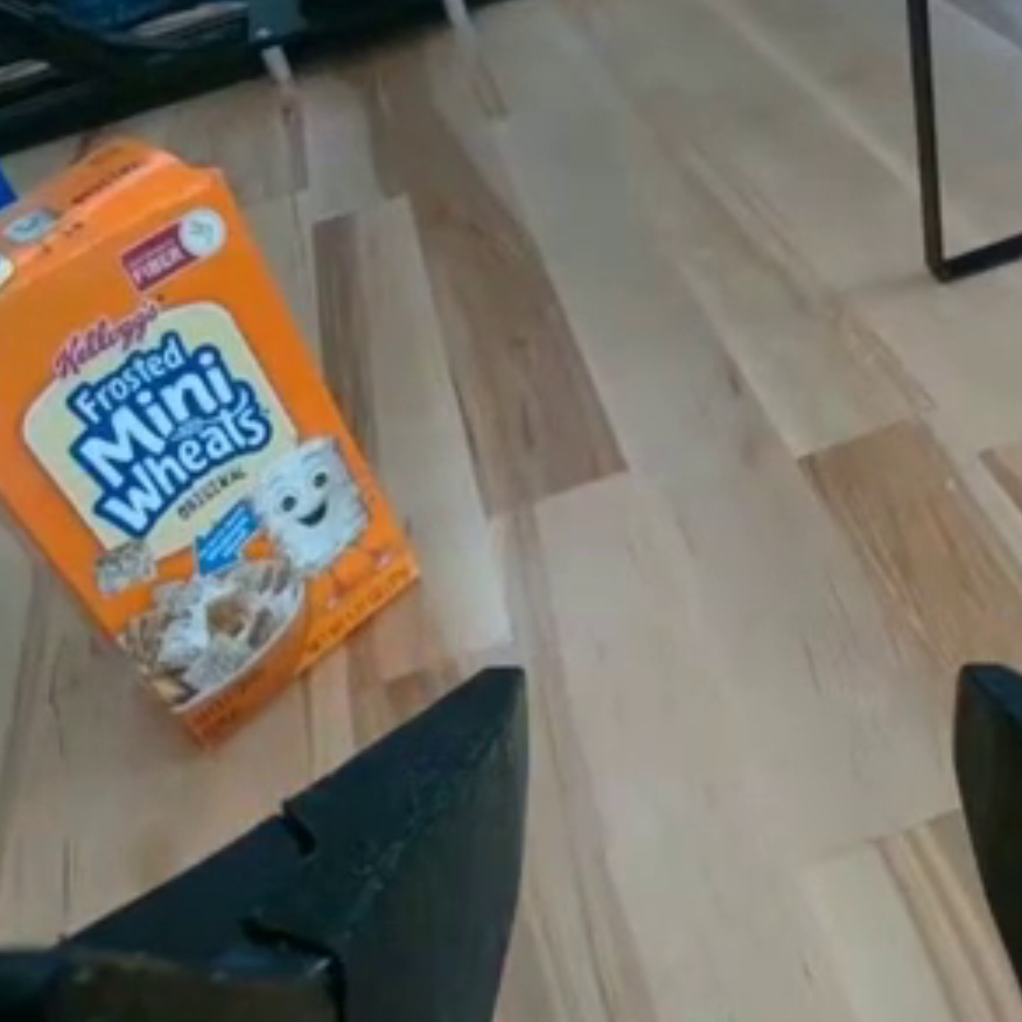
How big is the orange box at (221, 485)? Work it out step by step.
Physical size ≈ 12.6 cm
Opposite edges: (3, 211), (341, 636)
Size in pixels = √((341 - 3)² + (636 - 211)²) = 543 px
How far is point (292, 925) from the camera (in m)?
0.061
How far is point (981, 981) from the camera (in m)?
0.207
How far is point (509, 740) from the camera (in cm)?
9.4
